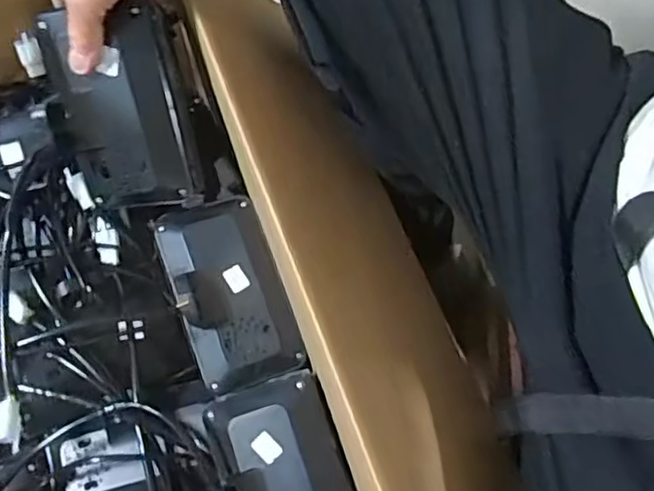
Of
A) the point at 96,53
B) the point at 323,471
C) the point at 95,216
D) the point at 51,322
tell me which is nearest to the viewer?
the point at 96,53

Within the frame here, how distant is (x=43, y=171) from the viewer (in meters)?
0.55

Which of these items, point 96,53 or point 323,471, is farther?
point 323,471

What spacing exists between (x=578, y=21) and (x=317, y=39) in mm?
202

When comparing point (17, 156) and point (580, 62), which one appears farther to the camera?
point (17, 156)

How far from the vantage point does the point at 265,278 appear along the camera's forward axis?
556 millimetres

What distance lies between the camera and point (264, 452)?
1.568ft

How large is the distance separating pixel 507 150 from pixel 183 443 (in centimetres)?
34.4

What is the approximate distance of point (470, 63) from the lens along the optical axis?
19.21 inches

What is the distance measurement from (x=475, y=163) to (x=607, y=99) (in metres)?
0.11

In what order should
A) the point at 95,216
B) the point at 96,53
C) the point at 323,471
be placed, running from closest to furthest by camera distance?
1. the point at 96,53
2. the point at 95,216
3. the point at 323,471

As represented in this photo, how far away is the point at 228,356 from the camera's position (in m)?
0.52

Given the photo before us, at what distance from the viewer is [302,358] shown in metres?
0.55

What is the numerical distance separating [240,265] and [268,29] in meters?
0.21

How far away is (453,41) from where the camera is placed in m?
0.48

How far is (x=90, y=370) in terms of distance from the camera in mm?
502

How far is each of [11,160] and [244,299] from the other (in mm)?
250

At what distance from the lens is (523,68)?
19.26 inches

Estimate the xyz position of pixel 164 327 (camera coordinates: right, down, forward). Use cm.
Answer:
(-14.8, 7.4, 56.7)

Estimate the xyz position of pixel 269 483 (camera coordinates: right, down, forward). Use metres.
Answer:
(-0.045, 0.182, 0.478)

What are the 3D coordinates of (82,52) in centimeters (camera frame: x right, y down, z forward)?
(-17.5, -13.8, 45.0)

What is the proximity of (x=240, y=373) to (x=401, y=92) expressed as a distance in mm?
262

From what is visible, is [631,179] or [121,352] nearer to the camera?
[631,179]
